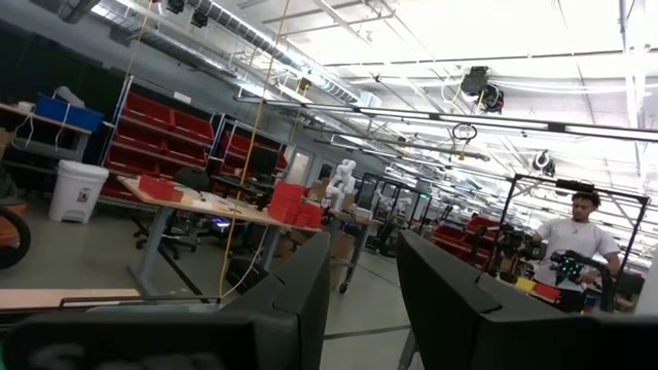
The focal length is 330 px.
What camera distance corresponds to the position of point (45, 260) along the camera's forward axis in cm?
243.9

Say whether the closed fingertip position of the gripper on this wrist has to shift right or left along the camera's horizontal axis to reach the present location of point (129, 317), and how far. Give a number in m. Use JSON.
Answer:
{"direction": "left", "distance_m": 0.032}

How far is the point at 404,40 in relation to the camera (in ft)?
12.001

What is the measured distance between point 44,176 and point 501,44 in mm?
4819

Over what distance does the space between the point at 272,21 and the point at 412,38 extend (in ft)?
5.869

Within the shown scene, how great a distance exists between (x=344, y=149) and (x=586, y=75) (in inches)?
131.05

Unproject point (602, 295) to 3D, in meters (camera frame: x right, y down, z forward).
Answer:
(1.890, 0.756, 2.278)

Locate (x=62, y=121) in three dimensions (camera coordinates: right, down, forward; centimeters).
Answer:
(-265.7, -64.1, 324.8)

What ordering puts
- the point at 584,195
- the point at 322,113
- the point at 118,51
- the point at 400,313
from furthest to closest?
the point at 322,113 > the point at 118,51 > the point at 400,313 > the point at 584,195

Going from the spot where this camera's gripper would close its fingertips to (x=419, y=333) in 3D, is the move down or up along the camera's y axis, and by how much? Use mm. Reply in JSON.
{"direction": "down", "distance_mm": 19}

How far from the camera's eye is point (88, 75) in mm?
3624

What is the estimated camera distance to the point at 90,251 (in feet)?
9.258

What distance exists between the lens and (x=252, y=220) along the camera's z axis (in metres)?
2.615

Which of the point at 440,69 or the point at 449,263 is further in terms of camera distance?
the point at 440,69

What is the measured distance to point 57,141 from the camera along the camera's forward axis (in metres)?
3.333

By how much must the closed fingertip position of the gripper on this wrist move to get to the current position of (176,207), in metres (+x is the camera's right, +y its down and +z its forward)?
(-1.028, 0.117, 2.070)

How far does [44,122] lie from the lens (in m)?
3.216

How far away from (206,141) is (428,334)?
14.826ft

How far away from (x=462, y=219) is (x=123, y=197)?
15.306 feet

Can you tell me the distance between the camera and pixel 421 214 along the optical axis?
5.340m

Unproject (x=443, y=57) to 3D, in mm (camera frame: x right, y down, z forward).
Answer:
(1274, -1460, 3722)

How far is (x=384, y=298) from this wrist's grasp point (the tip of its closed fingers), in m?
4.311

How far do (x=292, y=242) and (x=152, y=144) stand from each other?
6.652 ft

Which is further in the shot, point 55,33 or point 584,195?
point 55,33

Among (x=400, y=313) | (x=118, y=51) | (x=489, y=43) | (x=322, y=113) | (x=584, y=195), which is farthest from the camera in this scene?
(x=322, y=113)

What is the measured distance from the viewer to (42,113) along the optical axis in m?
3.144
